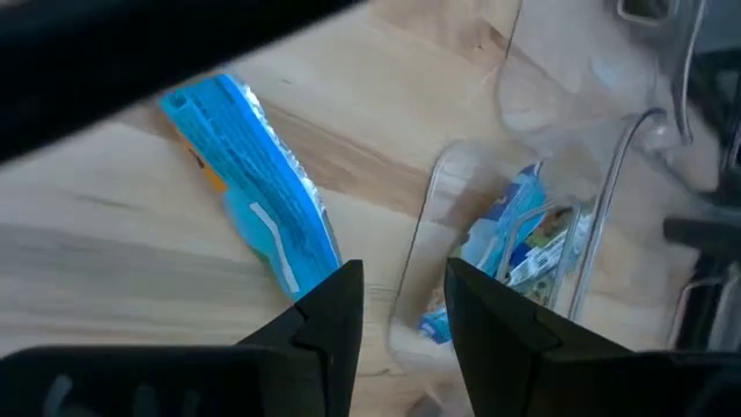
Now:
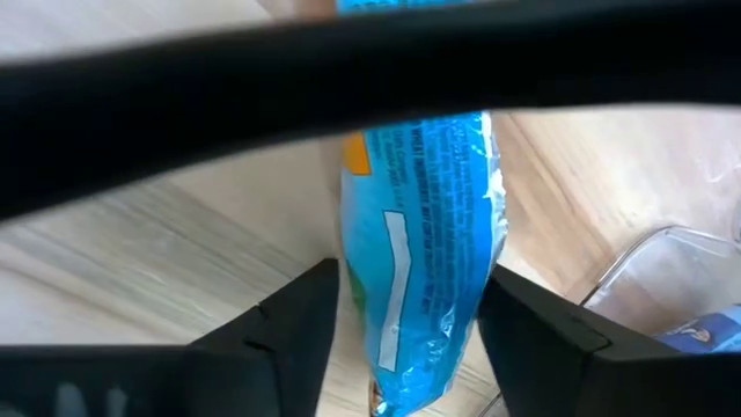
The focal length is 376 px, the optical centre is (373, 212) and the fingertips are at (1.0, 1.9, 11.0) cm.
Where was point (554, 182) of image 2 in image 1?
[359, 149]
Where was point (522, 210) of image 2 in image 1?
[348, 173]
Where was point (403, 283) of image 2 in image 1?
[279, 239]
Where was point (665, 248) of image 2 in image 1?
[460, 156]
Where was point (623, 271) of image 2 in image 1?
[439, 182]
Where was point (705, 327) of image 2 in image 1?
[505, 194]
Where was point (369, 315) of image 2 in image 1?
[274, 268]
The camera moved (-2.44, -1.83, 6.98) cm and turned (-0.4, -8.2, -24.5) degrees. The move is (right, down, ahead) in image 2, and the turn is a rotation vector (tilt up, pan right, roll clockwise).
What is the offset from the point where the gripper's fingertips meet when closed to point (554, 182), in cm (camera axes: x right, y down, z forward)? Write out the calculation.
Same point in image 1: (359, 149)
Lens distortion: small
With the camera's turn undone = (359, 149) rotated by (0.4, 8.2, 24.5) degrees = (440, 157)
Parallax in x = 440 - 554 = -114 px
Pixels from centre = 440 - 373 = 67 px
Depth = (focal length · move right - pixels from centre · move ahead) / parallax = (376 · (-2.44) - 67 · 6.98) / (-114) = (-917.44 - 467.66) / (-114) = -1385.1 / (-114) = 12.1 cm
Right of the camera = (x - centre x) · depth / focal length = (554 - 373) · 12.1 / 376 = 5.8 cm
Down from the camera = (y - centre y) · depth / focal length = (182 - 212) · 12.1 / 376 = -1.0 cm
Offset = (right, down, depth) - fingertips = (5.8, -1.0, 12.1) - (1.0, 1.9, 11.0) = (4.8, -2.9, 1.1) cm
Between the fingers? no
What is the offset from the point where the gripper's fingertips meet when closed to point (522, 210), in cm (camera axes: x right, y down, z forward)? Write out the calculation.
Same point in image 1: (348, 173)
Lens distortion: small
With the camera's turn undone = (348, 173) rotated by (0.4, 8.2, 24.5) degrees = (419, 175)
Parallax in x = 419 - 522 = -103 px
Pixels from centre = 419 - 373 = 46 px
Depth = (focal length · move right - pixels from centre · move ahead) / parallax = (376 · (-2.44) - 46 · 6.98) / (-103) = (-917.44 - 321.08) / (-103) = -1238.52 / (-103) = 12.0 cm
Right of the camera = (x - centre x) · depth / focal length = (522 - 373) · 12.0 / 376 = 4.8 cm
Down from the camera = (y - centre y) · depth / focal length = (210 - 212) · 12.0 / 376 = -0.1 cm
Offset = (right, down, depth) - fingertips = (4.8, -0.1, 12.0) - (1.0, 1.9, 11.0) = (3.8, -2.0, 1.0) cm
Between the fingers? no
